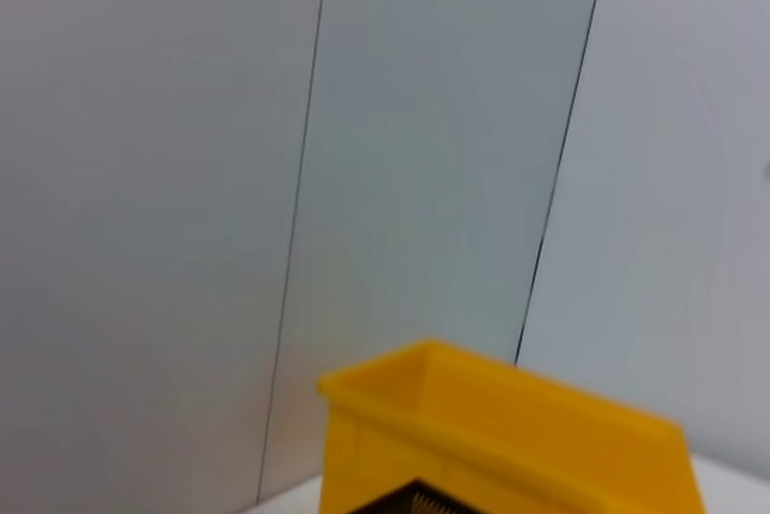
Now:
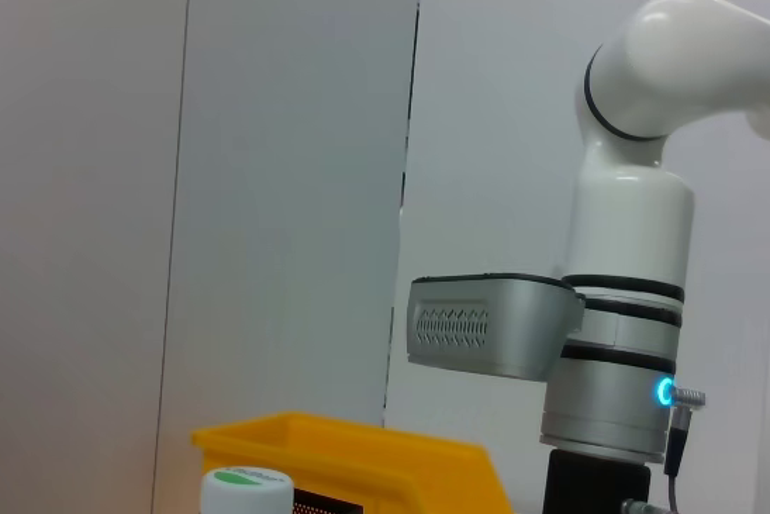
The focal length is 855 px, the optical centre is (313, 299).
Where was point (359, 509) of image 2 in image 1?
out of view
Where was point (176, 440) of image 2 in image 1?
[296, 369]
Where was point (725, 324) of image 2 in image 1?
out of view
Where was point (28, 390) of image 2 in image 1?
[127, 333]
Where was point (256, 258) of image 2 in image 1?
[403, 148]
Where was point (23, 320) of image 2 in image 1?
[120, 251]
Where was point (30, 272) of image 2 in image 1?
[129, 191]
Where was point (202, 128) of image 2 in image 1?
out of view
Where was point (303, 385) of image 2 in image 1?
[441, 293]
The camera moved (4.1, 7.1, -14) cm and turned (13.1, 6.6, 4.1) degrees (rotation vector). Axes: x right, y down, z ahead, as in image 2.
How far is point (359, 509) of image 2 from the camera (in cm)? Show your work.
Same point in image 1: out of view, so can't triangulate
Depth ≈ 51.4 cm
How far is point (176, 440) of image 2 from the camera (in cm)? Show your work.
Same point in image 1: (296, 369)
Lens distortion: small
Corrected for the turn = (296, 369) rotated by (-13.1, -6.6, -4.1) degrees = (206, 580)
Shift in y = 580 − 440 = 140 px
Pixels from centre = 580 − 299 = 281 px
Depth = (focal length × move down − pixels from centre × move ahead) / shift = (855 × 7.1 − 281 × (-14)) / 140 = (6070.5 − (-3934)) / 140 = 10004.5 / 140 = 71.5 cm
